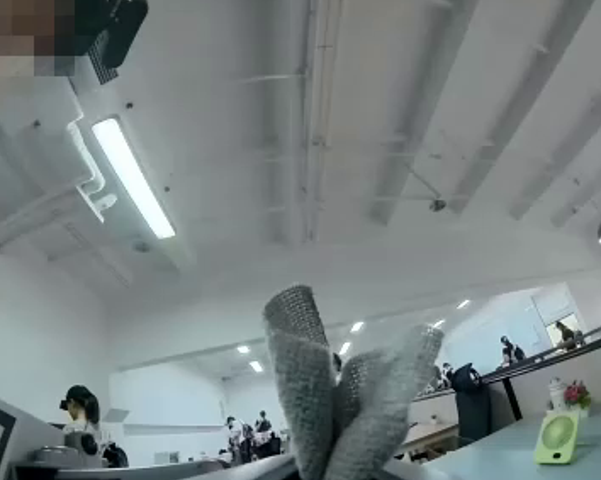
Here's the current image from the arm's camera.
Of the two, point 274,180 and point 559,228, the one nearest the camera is point 274,180.
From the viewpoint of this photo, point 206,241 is 3.27 m away.
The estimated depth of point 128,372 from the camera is 2.93 m.
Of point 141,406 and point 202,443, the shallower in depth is point 141,406.
